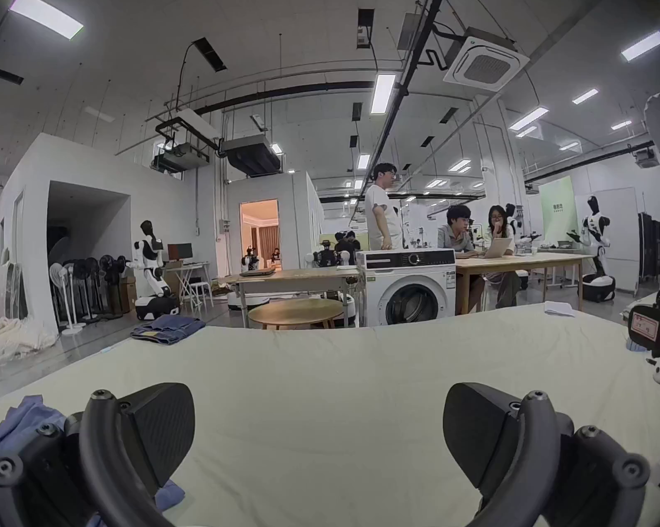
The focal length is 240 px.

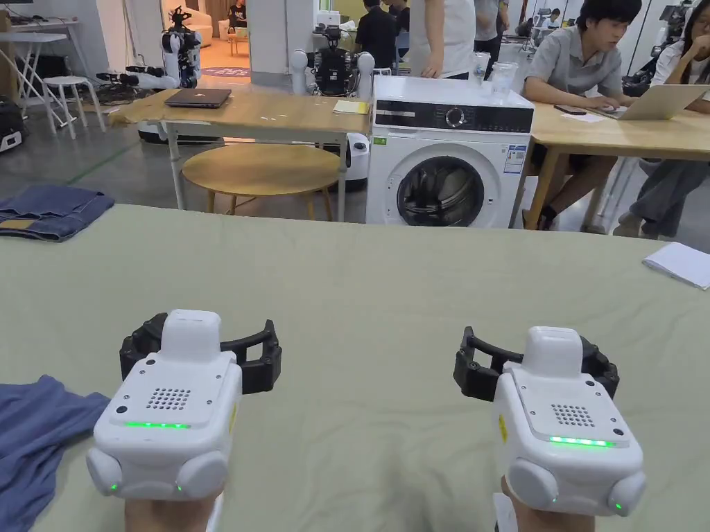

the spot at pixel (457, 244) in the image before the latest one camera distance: 7.1 feet
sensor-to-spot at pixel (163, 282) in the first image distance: 9.9 feet
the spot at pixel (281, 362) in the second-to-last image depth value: 2.0 feet
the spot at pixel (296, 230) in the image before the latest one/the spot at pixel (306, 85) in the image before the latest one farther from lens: The spot at pixel (296, 230) in the image before the latest one
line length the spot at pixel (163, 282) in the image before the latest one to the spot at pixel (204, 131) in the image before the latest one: 9.6 feet
